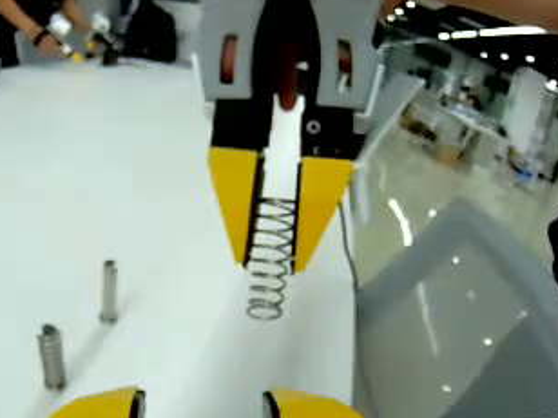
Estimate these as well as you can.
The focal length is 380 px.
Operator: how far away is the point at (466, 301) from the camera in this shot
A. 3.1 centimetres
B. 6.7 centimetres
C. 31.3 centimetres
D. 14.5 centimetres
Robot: C
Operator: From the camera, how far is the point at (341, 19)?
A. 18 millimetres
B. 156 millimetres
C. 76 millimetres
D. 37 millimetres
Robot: B
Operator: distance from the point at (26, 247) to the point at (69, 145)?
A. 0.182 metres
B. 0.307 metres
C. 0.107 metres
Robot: B
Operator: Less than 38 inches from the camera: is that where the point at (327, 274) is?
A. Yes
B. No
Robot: A
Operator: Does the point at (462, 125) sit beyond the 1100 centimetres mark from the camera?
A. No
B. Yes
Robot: A
